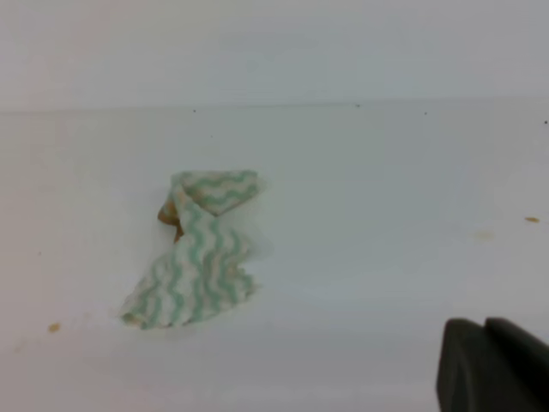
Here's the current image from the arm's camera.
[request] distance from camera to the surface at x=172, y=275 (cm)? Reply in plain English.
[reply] Approximately 35.8cm.
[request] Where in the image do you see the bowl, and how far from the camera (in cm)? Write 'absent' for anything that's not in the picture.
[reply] absent
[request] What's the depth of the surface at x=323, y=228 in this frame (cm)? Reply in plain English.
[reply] It's 45.2cm away.
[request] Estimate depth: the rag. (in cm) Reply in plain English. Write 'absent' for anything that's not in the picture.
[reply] Roughly 36.5cm from the viewpoint.
